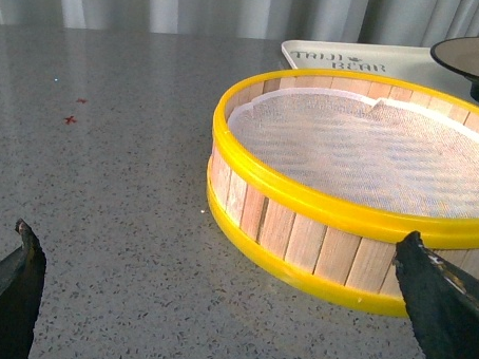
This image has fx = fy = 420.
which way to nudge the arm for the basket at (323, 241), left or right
Right.
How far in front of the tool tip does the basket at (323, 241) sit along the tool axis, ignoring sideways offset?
About 9.9 cm.
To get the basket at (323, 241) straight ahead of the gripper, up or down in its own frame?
Down.
